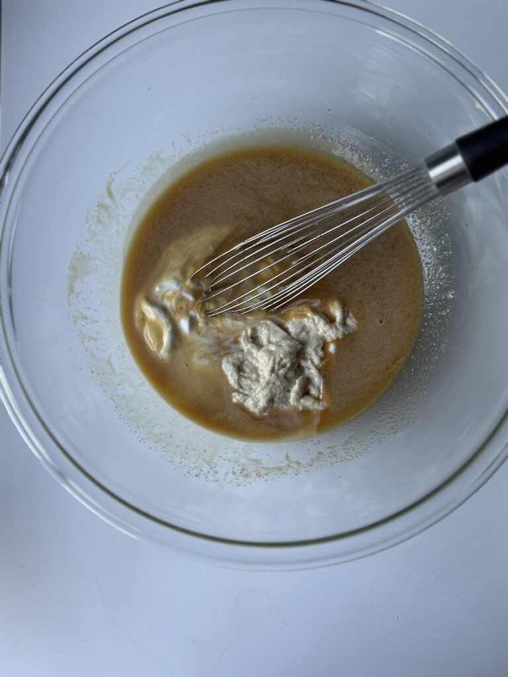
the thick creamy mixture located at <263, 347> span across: 15.7 centimeters
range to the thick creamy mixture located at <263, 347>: 47.6 centimeters
